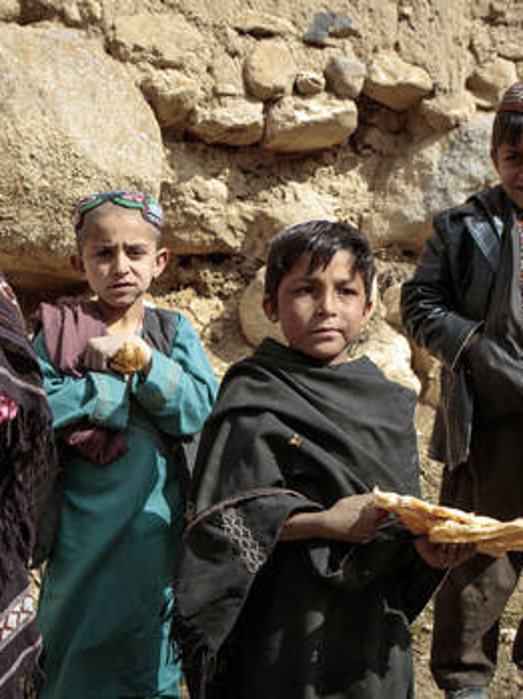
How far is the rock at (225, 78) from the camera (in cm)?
442.2
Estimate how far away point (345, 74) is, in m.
4.60
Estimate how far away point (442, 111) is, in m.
4.84
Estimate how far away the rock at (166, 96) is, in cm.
430.1
